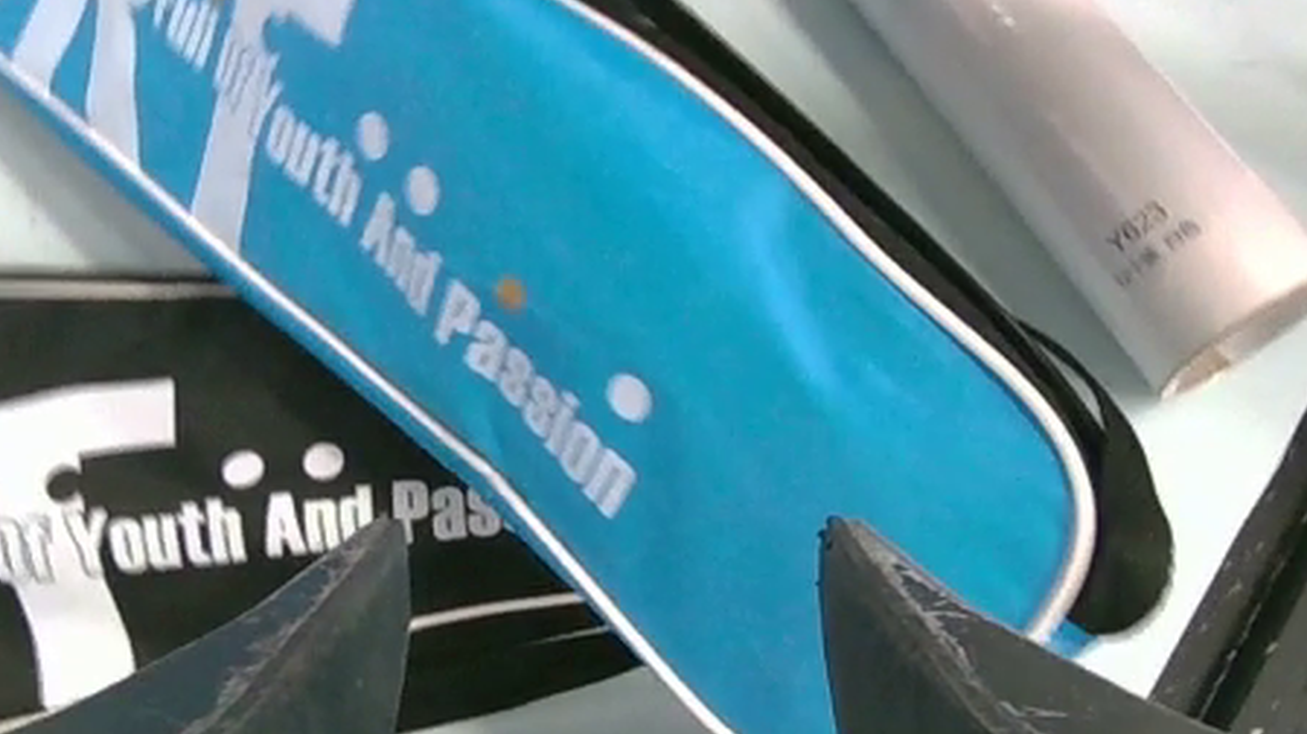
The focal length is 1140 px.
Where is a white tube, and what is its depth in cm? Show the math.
Pixel: (1174, 240)
Edges: (953, 123), (1092, 0)
Span in pixels = √((1092 − 953)² + (123 − 0)²) = 186 px
Physical span ≈ 6.2 cm
Depth = focal length × physical span / span in pixels = 1140 × 6.2 / 186 = 38.0 cm
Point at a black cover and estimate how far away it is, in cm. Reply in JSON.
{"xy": [21, 400], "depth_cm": 35.3}
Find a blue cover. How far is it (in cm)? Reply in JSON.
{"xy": [493, 211], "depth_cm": 27.6}
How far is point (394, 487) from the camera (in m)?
0.341
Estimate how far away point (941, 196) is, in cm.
42.9
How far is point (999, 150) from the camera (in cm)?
39.9
